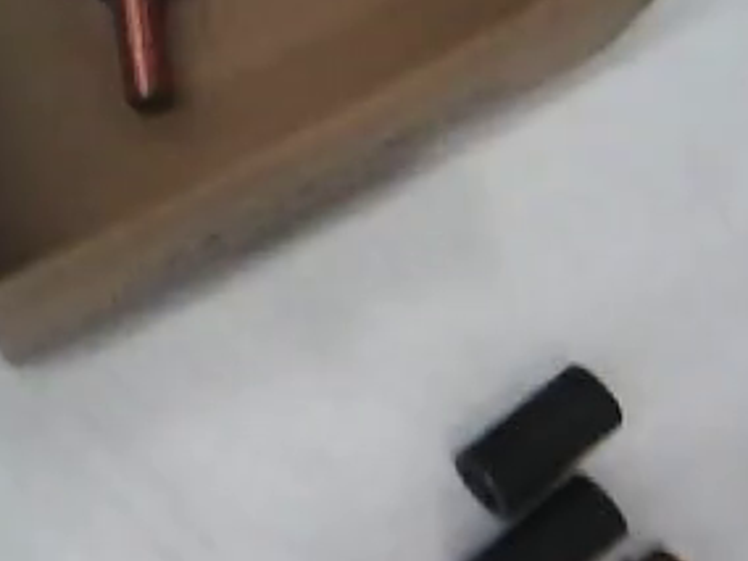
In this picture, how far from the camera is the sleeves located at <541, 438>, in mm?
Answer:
276
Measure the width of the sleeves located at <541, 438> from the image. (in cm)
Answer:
1.8
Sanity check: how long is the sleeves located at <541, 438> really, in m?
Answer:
0.037
